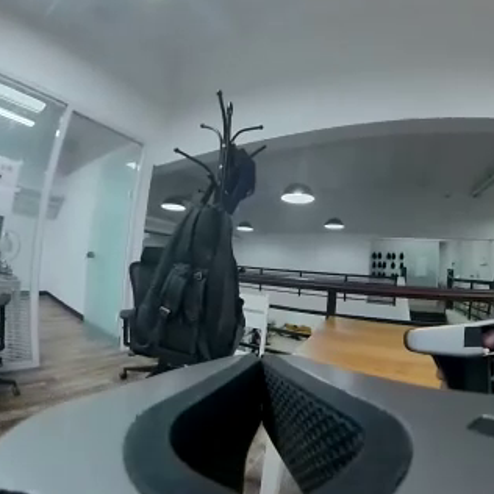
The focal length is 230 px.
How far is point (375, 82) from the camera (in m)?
1.550
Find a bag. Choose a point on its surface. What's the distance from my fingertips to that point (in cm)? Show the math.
Where the fingertips would meet: at (277, 348), depth ≈ 11.0 cm
Bag: at (189, 315), depth ≈ 64.2 cm
Ahead = object depth − fingertip depth = 64.2 − 11.0 = 53.2 cm
Right of the fingertips ≈ -21.2 cm
Down from the fingertips ≈ 16.2 cm
Straight-line distance = √(ahead² + right² + down²) = √(53.2² + (-21.2)² + 16.2²) = 59.5 cm
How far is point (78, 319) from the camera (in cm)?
285.6
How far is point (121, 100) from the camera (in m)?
2.100
